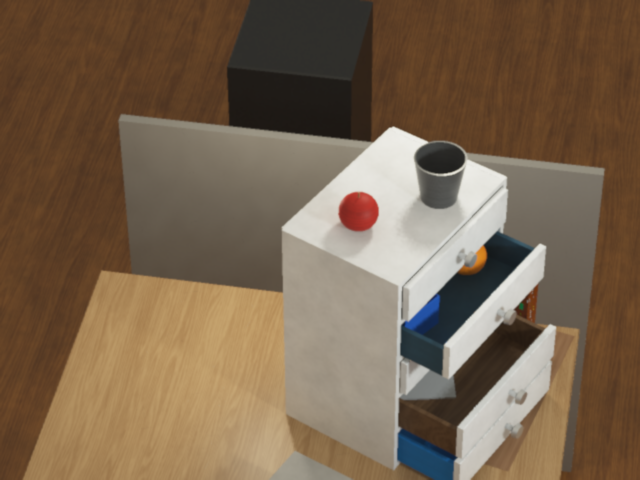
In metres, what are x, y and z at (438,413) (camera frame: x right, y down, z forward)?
(0.203, 0.297, 3.704)

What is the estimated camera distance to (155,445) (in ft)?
12.418

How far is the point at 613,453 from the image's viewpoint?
463.2 cm

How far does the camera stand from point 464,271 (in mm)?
3678

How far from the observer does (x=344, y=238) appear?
11.572 ft

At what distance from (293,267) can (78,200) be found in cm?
176.0

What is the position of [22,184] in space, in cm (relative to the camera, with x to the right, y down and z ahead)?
(-72.9, -13.6, 529.4)

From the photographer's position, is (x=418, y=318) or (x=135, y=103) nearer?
(x=418, y=318)

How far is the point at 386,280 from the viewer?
345.4 centimetres

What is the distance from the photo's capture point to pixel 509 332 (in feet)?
12.549

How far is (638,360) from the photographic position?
4.838 meters

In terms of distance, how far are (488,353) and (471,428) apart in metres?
0.236

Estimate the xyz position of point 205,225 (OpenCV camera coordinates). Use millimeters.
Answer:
(-228, -29, 4305)

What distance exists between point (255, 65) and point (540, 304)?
100.4 cm

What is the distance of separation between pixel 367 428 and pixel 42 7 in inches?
97.18

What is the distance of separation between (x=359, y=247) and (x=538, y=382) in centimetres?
49.5

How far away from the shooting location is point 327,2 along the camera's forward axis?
5.089 metres

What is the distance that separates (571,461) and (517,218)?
2.237 feet

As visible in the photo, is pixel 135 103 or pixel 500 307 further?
pixel 135 103

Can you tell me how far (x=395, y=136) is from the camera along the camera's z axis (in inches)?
146.45
